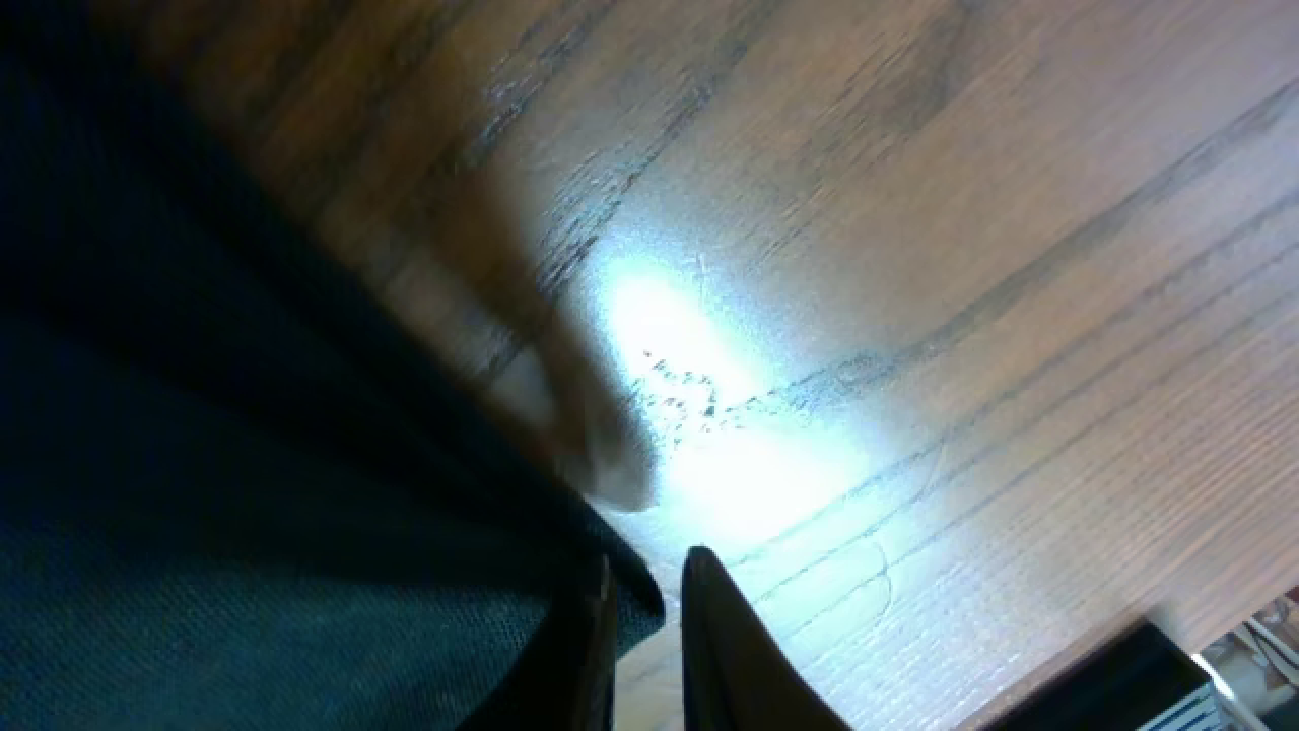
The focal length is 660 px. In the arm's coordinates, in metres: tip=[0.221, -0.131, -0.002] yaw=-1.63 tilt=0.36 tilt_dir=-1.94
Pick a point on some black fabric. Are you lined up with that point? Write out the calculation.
Black fabric: pixel (295, 555)
Where the gripper would land: (615, 541)
Offset right in the image ~ -0.043 m
Offset up in the image ~ 0.013 m, after correcting for the viewing angle (in raw pixels, the point is below the landing spot)
Image right, in the arm's axes = (cos(yaw), sin(yaw)) = (cos(-1.63), sin(-1.63)) = (-0.059, -0.998)
Image up, in the arm's axes = (-sin(yaw), cos(yaw)) = (0.998, -0.059)
Move = offset right * image right + offset up * image up = -0.043 * (-0.059, -0.998) + 0.013 * (0.998, -0.059) = (0.016, 0.042) m
Goal = tip + move = (0.221, -0.131) + (0.016, 0.042) = (0.237, -0.089) m
Distance to move = sqrt(0.016**2 + 0.042**2) = 0.045 m
Lined up (within 0.02 m)? 0.045 >= 0.02, so no
